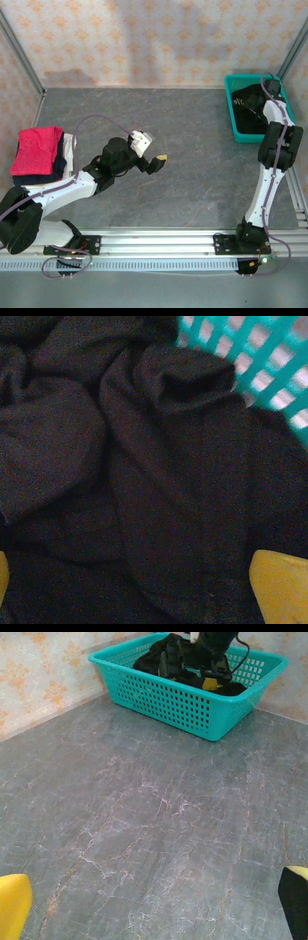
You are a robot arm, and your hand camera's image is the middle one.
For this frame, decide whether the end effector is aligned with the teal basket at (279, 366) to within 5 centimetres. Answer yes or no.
no
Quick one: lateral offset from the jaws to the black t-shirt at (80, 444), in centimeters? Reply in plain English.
Approximately 2.1 centimetres to the left.
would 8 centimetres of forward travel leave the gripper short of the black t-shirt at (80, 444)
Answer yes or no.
no
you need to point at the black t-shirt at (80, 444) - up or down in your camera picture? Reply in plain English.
The gripper should go up.
